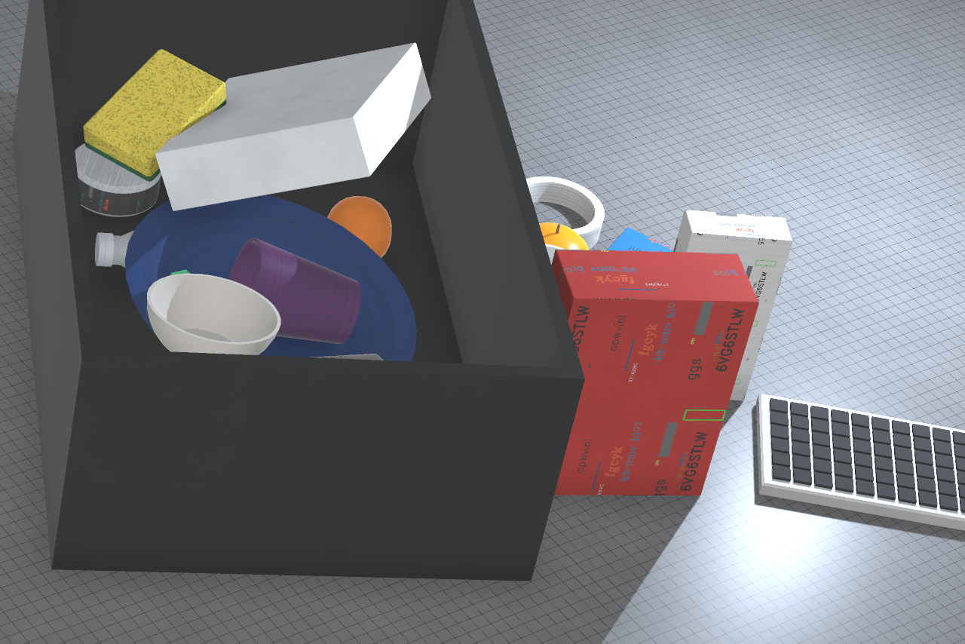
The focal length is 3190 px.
Prompt: Is the spot at x=954, y=519 nearer than 7 meters to the camera or not?
1) No
2) Yes
Response: 2

Prompt: At what distance from the camera does the spot at x=231, y=4 appear?
1) 2.96 meters
2) 1.40 meters
Response: 1

Prompt: How long would a straight line from the sponge seen at x=152, y=112 to the bowl seen at x=210, y=315 be?
1) 0.24 meters
2) 0.39 meters
Response: 1

Prompt: How far is the bowl seen at x=210, y=315 from me, looking through this camera?
1) 1.32 meters
2) 2.65 meters
3) 5.33 meters
4) 10.72 meters
Response: 2

Prompt: Distance from camera to the spot at x=643, y=452: does it exceed 1 meter?
1) No
2) Yes
Response: 2

